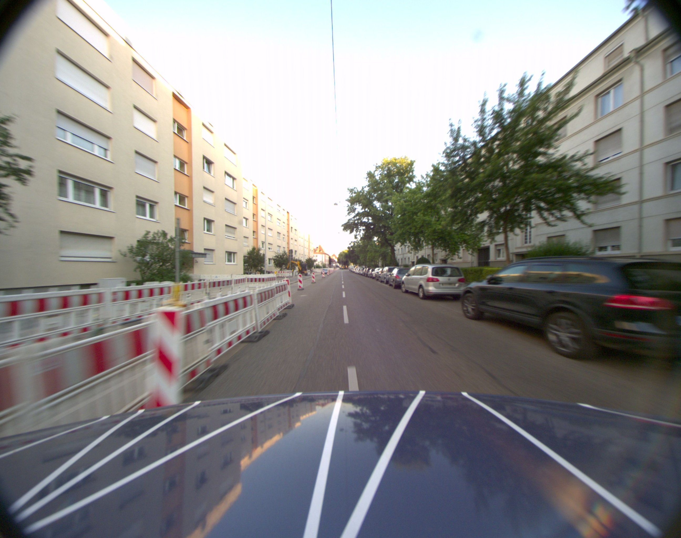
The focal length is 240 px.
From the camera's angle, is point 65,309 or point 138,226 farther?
point 138,226

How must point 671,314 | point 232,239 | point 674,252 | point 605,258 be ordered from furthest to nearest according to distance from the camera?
point 232,239 → point 605,258 → point 674,252 → point 671,314

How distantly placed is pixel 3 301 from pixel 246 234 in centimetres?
2615

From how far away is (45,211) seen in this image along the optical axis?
34.2 ft

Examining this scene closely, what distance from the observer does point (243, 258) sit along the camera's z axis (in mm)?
28408

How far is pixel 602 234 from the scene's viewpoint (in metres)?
15.8

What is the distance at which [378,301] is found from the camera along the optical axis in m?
11.4

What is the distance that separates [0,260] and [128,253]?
191 inches

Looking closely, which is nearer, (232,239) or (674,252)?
(674,252)

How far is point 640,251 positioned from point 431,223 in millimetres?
12115

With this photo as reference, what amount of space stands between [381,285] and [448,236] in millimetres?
8104

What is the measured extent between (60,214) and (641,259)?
30.1 metres

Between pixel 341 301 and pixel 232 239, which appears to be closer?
pixel 341 301

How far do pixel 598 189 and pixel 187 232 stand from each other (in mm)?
25115

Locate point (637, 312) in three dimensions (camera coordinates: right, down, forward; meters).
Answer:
(4.02, 0.55, 3.25)

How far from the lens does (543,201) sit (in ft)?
37.1

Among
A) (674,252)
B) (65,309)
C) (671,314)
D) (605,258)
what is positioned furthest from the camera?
(605,258)

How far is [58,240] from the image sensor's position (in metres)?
10.9

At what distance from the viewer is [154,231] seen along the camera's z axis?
1599cm

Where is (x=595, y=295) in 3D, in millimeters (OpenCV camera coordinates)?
(3911, 374, 3687)

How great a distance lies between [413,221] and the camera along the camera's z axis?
75.9 ft

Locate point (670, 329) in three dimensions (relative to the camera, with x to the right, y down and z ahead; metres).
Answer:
(4.38, 0.76, 3.18)

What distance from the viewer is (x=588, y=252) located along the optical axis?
1401cm
